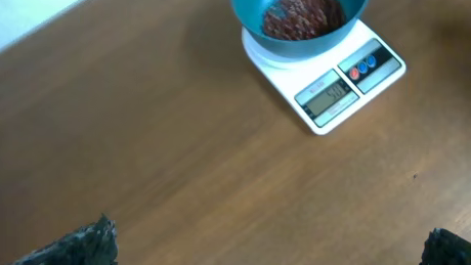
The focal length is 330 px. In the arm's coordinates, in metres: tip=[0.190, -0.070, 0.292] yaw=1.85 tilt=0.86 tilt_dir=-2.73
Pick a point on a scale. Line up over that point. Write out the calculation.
Scale: pixel (328, 84)
Going straight down, the gripper lands at: (314, 259)
Gap right in the image: about 0.026 m
Gap up in the image: about 0.212 m
Image right, in the arm's axes = (cos(yaw), sin(yaw)) = (cos(1.85), sin(1.85)) = (-0.276, 0.961)
Image up, in the arm's axes = (-sin(yaw), cos(yaw)) = (-0.961, -0.276)
Move = gap right * image right + gap up * image up = 0.026 * (-0.276, 0.961) + 0.212 * (-0.961, -0.276) = (-0.211, -0.034) m
Target = tip + move = (0.190, -0.070) + (-0.211, -0.034) = (-0.021, -0.104) m
Length of the move = sqrt((-0.211)^2 + (-0.034)^2) = 0.214 m
Lined up before moving (within 0.02 m)? 0.214 >= 0.02, so no
